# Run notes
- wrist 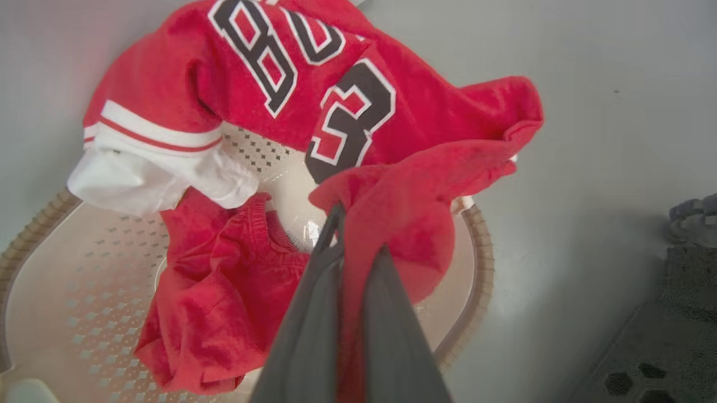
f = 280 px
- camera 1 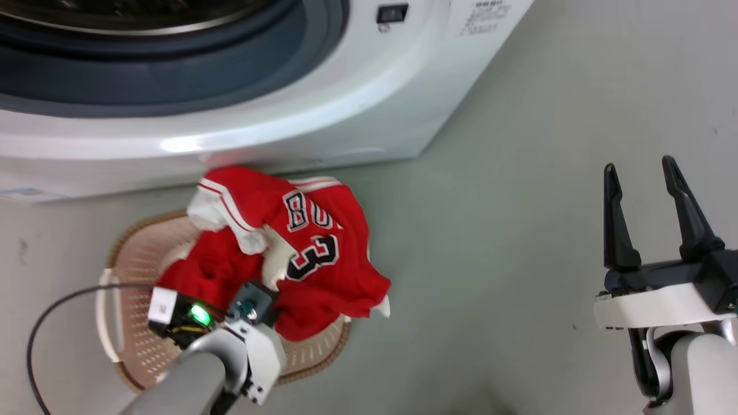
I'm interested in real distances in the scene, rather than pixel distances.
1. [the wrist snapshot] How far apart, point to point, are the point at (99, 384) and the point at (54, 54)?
The Euclidean distance from the point at (99, 384) to the point at (54, 54) measures 22 centimeters.
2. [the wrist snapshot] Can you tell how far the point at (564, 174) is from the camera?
By my estimate, the point at (564, 174) is 36 centimeters from the camera.
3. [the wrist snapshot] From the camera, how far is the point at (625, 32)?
In camera coordinates, the point at (625, 32) has a depth of 39 centimeters.
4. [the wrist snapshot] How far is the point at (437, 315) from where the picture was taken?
By my estimate, the point at (437, 315) is 21 centimeters from the camera.
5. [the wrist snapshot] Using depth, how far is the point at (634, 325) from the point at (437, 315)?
Going straight from the point at (634, 325) to the point at (437, 315) covers 34 centimeters.
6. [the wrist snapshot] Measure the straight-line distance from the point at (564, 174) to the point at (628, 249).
From the point at (564, 174) to the point at (628, 249) it is 13 centimeters.
